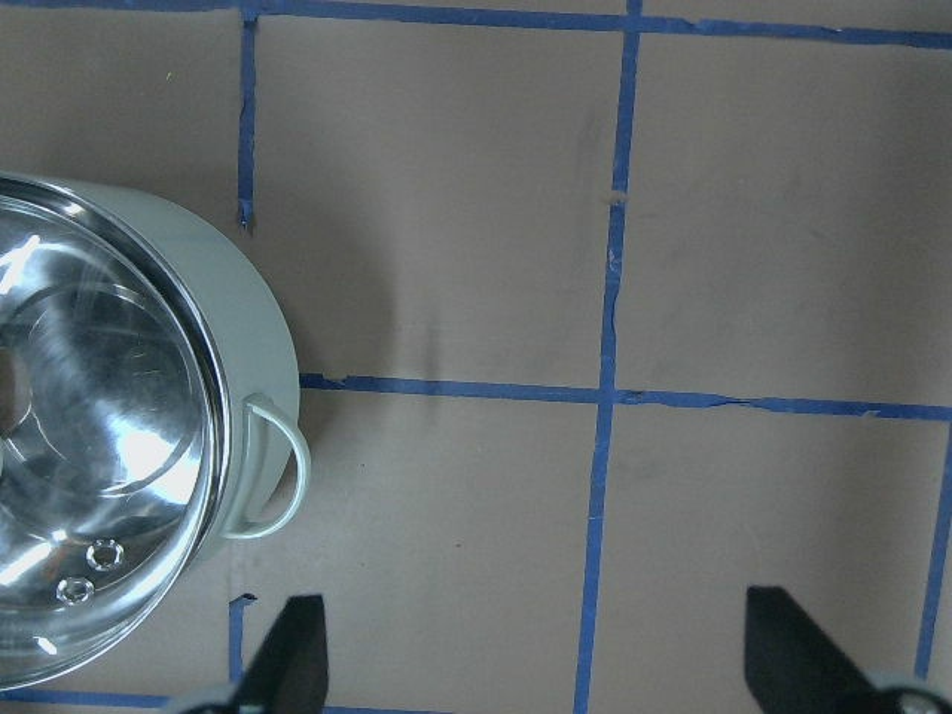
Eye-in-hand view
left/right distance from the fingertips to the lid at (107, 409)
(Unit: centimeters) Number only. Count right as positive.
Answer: -24.4
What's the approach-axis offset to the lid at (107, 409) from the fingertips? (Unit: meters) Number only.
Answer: 0.271
